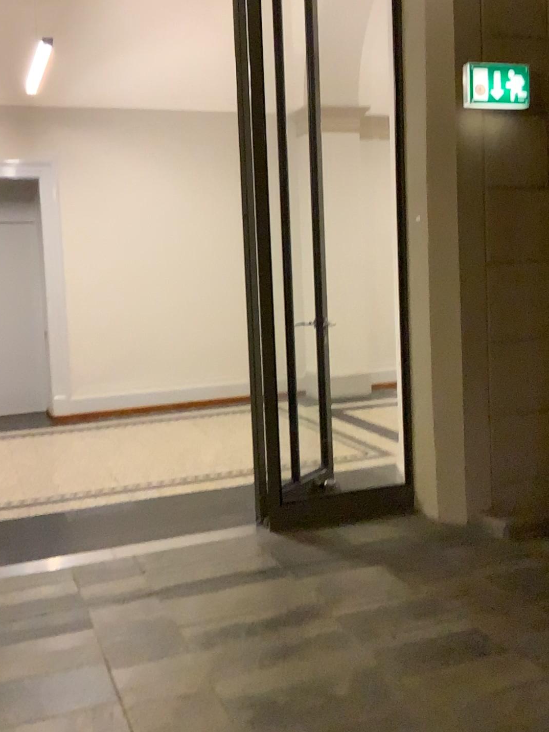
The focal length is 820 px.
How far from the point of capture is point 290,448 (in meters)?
4.52

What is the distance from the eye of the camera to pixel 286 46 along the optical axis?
180 inches

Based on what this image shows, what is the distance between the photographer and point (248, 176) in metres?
4.18

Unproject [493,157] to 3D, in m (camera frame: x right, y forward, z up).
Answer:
(1.15, 4.25, 1.10)

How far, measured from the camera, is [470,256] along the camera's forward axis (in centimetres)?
429

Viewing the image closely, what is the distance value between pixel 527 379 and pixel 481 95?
1528 mm

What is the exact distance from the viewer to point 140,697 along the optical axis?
2.75 meters

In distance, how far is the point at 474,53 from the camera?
414cm

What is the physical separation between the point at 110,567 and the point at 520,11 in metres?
3.51

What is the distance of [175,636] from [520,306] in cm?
250

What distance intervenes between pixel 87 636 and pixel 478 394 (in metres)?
2.34

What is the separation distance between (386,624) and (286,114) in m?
2.84

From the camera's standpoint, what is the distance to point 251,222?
13.8ft

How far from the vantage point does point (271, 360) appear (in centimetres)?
434

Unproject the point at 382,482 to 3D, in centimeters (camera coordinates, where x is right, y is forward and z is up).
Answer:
(62, 478, -68)

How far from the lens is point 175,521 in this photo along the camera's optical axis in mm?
4466

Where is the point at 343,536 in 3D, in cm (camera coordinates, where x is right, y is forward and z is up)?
(35, 421, -87)

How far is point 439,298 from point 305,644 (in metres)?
1.99
